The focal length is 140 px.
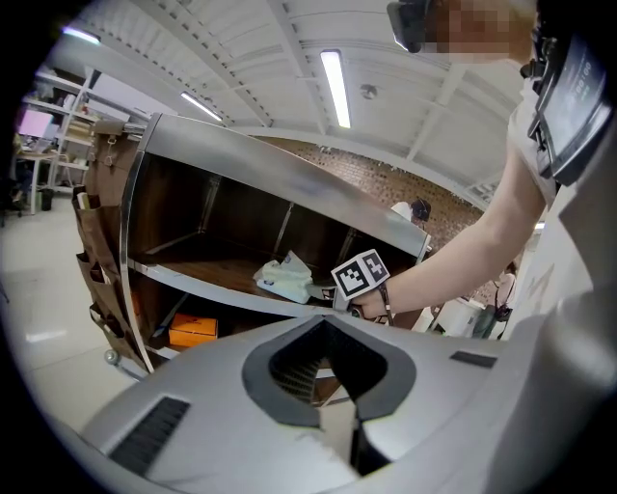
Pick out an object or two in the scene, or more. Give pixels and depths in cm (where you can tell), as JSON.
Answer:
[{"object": "wooden shelf", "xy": [208, 263], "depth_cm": 34.7}, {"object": "brown pocket hanger", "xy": [95, 242]}, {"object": "orange box", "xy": [193, 329], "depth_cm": 32.7}]

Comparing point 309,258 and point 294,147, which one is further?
point 294,147

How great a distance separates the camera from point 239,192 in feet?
1.85

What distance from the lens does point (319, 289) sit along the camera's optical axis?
1.060 feet

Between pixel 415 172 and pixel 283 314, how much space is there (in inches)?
108.61

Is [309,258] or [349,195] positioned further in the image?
[309,258]

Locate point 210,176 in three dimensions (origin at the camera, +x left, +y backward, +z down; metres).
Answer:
(0.420, -0.482, -0.281)

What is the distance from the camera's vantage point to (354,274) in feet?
0.81

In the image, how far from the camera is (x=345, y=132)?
2243 millimetres

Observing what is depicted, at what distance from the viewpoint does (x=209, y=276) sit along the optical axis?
0.30 metres

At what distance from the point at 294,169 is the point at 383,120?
2419mm

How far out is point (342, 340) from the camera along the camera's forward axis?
0.08 meters

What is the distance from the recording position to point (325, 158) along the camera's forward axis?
92.43 inches

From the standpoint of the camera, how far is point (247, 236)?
611mm

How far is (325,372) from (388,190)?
2.46 meters

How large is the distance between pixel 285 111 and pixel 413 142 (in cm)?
230.4

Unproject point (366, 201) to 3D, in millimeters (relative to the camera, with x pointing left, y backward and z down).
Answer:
(-104, -275, -89)
